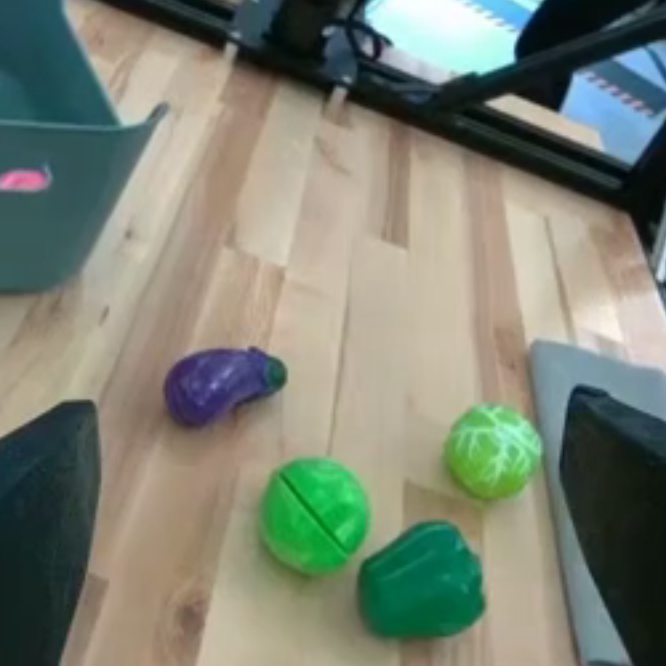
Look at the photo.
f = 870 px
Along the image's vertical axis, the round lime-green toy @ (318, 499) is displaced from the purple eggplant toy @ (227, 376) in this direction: down.
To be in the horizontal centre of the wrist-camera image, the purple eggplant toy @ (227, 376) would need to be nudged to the right.
